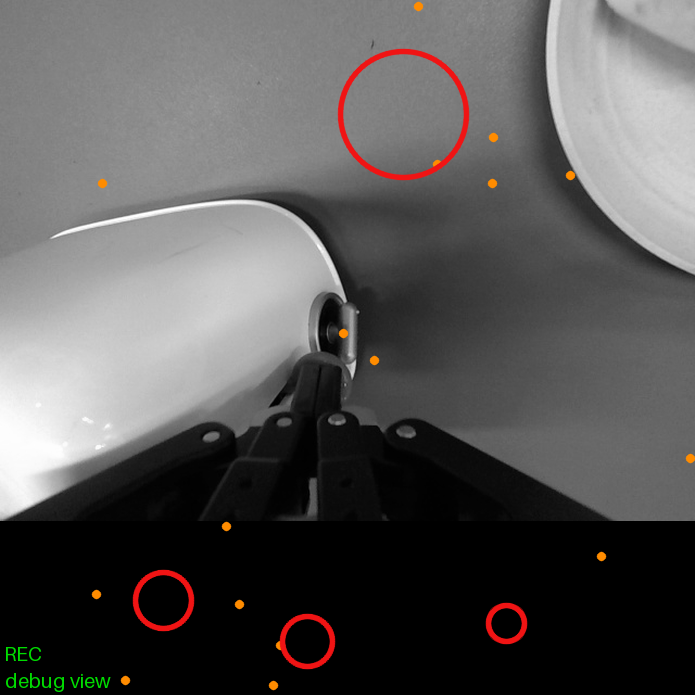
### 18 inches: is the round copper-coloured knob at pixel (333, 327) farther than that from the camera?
No.

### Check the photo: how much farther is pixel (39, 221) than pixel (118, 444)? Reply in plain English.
The camera's distance to pixel (39, 221) is greater than its distance to pixel (118, 444) by 7.4 inches.

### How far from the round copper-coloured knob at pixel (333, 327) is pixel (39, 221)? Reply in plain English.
A straight line from pixel (39, 221) to the round copper-coloured knob at pixel (333, 327) would be 9.5 inches long.

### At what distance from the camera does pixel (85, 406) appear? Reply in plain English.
The image puts pixel (85, 406) at a depth of 4.2 inches.

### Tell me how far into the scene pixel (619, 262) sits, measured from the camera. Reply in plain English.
Relative to the camera, pixel (619, 262) sits at a depth of 7.4 inches.

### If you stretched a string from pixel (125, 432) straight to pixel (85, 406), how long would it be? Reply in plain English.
The straight-line distance between pixel (125, 432) and pixel (85, 406) is 0.5 inches.

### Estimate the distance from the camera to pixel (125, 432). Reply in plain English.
Relative to the camera, pixel (125, 432) sits at a depth of 4.2 inches.

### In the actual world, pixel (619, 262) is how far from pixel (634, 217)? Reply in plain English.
A straight line from pixel (619, 262) to pixel (634, 217) would be 1.2 inches long.

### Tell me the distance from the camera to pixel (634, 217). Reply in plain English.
The estimated depth of pixel (634, 217) from the camera is 6.5 inches.

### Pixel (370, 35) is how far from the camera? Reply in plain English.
Pixel (370, 35) is at a depth of 7.4 inches.

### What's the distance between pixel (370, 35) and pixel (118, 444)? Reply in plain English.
Going straight from pixel (370, 35) to pixel (118, 444) covers 7.2 inches.

